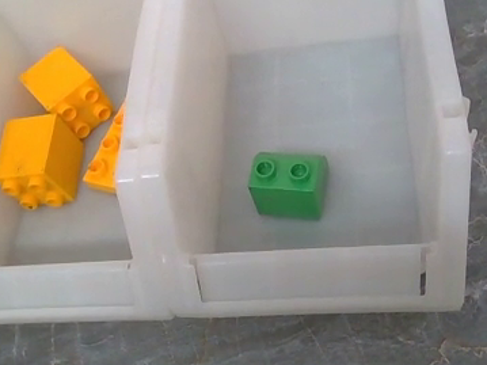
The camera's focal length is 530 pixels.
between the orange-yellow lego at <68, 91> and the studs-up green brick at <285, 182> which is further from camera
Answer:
the orange-yellow lego
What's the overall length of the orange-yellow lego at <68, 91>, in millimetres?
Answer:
49 mm
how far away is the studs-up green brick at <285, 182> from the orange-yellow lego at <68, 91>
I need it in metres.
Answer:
0.141 m
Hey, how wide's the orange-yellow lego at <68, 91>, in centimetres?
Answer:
3.1 cm
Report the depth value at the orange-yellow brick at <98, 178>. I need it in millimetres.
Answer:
290 mm
